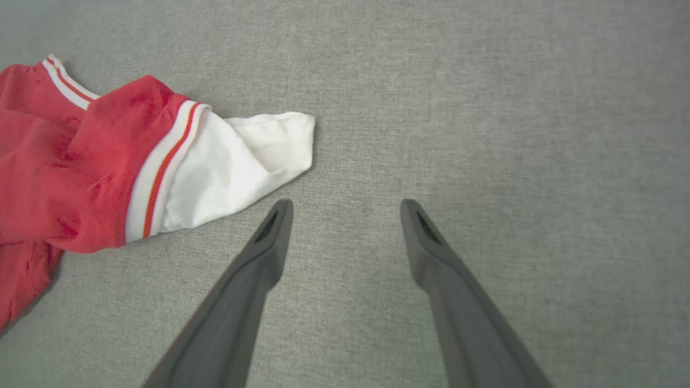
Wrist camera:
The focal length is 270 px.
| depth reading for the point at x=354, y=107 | 16 cm |
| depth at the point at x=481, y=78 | 15 cm |
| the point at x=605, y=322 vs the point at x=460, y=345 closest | The point at x=460, y=345 |
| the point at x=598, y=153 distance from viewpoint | 13 cm |
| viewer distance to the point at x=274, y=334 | 15 cm |
